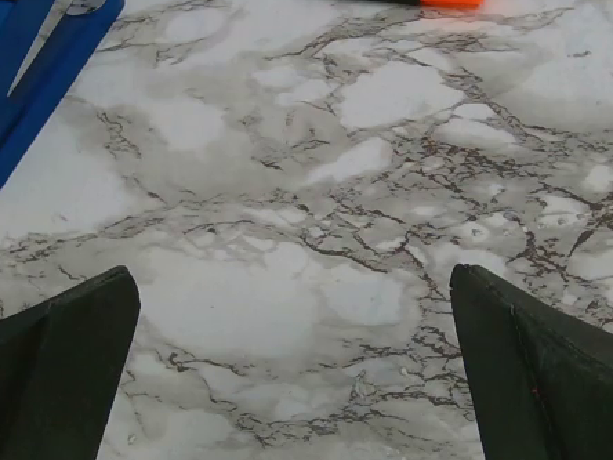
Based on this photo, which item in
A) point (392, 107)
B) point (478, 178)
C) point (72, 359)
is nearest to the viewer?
point (72, 359)

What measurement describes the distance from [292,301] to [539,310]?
0.392 ft

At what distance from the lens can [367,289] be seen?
0.691 feet

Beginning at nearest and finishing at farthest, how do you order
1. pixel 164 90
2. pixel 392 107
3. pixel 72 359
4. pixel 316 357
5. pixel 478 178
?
1. pixel 72 359
2. pixel 316 357
3. pixel 478 178
4. pixel 392 107
5. pixel 164 90

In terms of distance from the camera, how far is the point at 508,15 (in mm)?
272

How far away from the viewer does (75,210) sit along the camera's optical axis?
24.9cm

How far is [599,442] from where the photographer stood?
74 millimetres

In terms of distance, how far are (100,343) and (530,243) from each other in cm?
16.0

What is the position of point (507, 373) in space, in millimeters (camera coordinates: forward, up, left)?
(109, -29, -41)

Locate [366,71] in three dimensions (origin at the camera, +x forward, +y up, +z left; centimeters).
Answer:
(26.7, 7.9, -3.0)

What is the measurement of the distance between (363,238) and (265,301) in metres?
0.047

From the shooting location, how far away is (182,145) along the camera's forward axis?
0.260 meters

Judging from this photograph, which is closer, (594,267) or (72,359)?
(72,359)

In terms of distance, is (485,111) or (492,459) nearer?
(492,459)

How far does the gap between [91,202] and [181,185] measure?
42 millimetres

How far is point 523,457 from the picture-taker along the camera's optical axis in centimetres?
10.1

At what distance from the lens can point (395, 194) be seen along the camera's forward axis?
0.230 meters

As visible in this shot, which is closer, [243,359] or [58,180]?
[243,359]

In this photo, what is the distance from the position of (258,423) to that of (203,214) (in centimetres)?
9.2

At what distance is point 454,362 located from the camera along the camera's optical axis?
19.2cm

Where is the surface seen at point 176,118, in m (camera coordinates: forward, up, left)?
(0.269, 0.056, 0.065)

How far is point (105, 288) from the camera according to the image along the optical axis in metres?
0.127

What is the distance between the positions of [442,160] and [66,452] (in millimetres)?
180
